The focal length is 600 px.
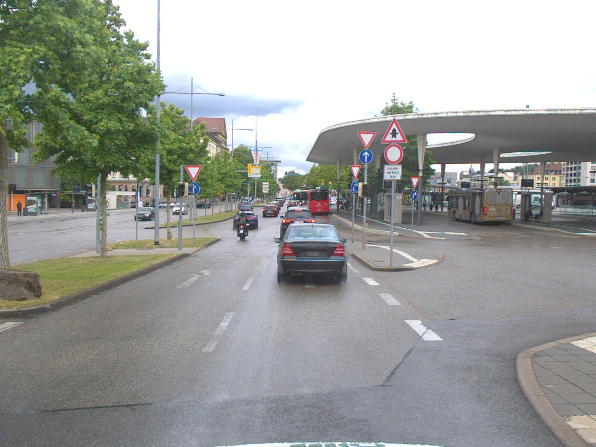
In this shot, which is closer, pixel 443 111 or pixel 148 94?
pixel 148 94

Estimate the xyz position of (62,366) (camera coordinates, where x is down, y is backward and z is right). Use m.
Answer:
(1.45, -6.46, -2.51)

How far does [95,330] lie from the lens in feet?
28.2

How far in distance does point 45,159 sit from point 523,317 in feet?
50.7

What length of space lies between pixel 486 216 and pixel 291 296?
137 feet

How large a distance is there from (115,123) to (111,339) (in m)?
11.9

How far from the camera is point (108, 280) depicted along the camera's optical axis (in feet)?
45.8

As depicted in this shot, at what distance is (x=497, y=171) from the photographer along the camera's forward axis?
59824 millimetres

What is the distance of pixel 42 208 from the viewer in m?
78.7

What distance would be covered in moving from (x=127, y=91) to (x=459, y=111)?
29.1 meters

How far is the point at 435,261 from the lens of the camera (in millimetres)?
20501

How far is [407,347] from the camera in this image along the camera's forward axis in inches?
295

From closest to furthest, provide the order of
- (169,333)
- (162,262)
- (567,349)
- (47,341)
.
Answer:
(567,349)
(47,341)
(169,333)
(162,262)

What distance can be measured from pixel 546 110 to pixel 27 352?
38793 millimetres

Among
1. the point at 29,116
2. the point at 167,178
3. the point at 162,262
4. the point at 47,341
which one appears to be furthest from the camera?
the point at 167,178

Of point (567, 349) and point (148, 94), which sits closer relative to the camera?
point (567, 349)

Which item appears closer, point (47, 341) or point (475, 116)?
point (47, 341)

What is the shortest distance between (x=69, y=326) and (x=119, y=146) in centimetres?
1205

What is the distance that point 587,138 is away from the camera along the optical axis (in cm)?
4919

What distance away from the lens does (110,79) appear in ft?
63.7

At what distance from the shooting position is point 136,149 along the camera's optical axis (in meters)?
20.1

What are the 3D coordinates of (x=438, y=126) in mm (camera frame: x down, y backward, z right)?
(-6930, -44737, 10529)

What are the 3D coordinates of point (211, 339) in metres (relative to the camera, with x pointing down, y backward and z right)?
(1.45, -7.92, -1.14)
